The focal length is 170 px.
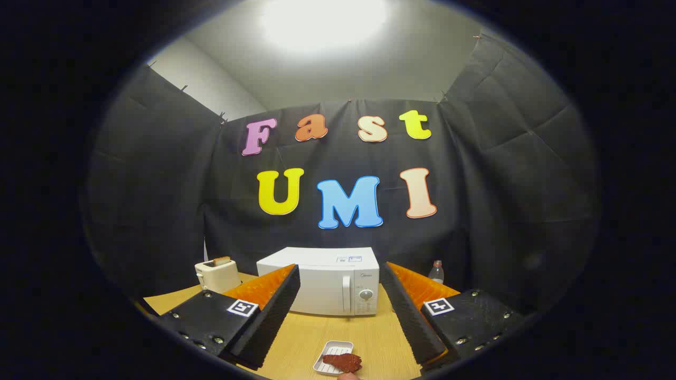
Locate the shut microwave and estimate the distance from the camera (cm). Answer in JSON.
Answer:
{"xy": [322, 288], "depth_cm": 44.6}

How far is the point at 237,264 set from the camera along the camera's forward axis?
87.7cm

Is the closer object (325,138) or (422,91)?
(325,138)

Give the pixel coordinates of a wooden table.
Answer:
(295, 344)

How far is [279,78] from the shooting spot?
196.5 cm

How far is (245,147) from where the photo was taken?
1.112m

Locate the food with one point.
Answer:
(343, 362)

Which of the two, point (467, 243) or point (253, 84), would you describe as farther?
point (253, 84)

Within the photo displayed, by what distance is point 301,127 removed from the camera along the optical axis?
3.665 ft

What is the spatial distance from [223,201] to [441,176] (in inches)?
53.15

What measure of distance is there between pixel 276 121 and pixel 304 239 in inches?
38.50

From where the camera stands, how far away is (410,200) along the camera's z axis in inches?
32.97

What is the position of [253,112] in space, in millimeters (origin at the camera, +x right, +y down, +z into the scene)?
(-1363, -1443, 2297)

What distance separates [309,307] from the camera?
444 mm

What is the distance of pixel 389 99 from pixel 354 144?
0.574 metres

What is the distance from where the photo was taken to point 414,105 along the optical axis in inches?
41.43

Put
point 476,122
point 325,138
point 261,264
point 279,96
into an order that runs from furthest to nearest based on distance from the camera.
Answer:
point 279,96 → point 325,138 → point 476,122 → point 261,264

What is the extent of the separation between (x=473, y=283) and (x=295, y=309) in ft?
2.687

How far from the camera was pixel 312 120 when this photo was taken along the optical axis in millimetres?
1122

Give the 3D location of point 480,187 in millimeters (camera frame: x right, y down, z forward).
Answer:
(697, -22, 642)
